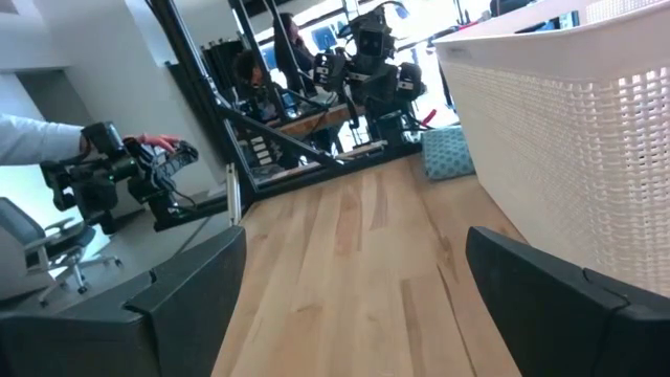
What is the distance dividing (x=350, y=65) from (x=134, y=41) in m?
4.18

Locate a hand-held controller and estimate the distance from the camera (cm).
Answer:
[115,172], 75.7 cm

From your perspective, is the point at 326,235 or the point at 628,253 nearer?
the point at 628,253

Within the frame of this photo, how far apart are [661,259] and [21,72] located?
4.91 metres

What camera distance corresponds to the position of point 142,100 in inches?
156.34

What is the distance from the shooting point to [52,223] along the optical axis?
3.52 meters

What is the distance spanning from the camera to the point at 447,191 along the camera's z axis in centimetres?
52.5

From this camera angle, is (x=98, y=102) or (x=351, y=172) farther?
(x=98, y=102)

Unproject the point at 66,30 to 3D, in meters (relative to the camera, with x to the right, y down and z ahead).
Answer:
(-2.961, -1.750, 3.751)

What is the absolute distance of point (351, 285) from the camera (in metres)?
0.41

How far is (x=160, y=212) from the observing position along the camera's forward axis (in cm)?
87.0

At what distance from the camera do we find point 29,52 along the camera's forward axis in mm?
3563

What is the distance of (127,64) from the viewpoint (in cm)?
385.6

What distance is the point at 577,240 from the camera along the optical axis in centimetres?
22.7

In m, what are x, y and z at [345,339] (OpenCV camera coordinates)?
(0.013, 0.151, 0.341)

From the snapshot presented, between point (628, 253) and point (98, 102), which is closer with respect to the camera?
point (628, 253)

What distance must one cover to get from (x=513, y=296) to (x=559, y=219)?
197 millimetres

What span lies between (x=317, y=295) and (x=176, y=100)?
416.0 cm
